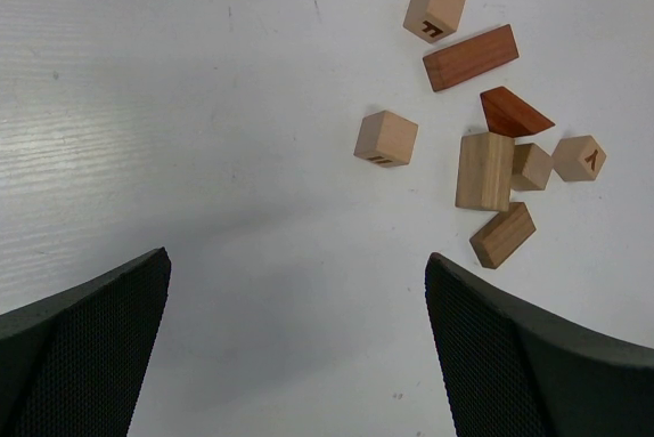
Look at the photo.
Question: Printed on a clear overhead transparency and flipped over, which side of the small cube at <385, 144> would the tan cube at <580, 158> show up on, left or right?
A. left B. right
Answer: A

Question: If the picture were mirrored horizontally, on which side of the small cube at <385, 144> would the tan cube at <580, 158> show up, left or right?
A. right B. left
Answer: B

